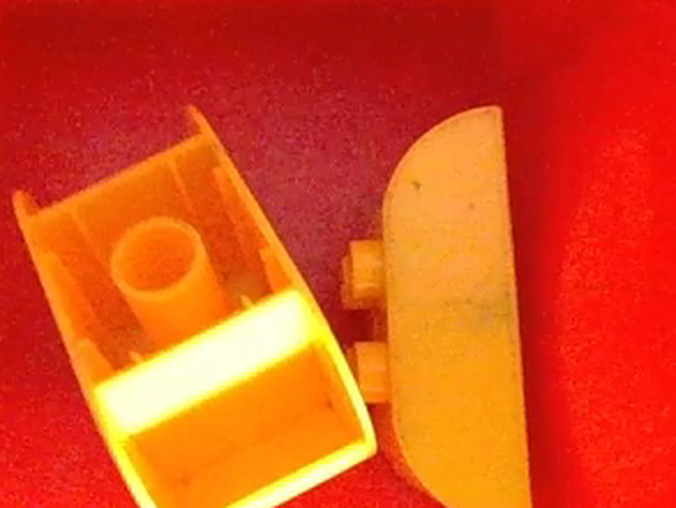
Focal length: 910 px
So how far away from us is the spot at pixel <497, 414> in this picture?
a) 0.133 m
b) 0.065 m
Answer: a) 0.133 m
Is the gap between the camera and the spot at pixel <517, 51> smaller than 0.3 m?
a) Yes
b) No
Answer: a) Yes
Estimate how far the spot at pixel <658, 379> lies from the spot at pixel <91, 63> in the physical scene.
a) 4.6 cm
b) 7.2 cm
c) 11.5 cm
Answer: c) 11.5 cm
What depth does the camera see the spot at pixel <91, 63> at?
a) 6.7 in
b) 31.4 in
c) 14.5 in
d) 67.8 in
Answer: a) 6.7 in
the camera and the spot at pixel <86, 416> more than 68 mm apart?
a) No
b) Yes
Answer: b) Yes
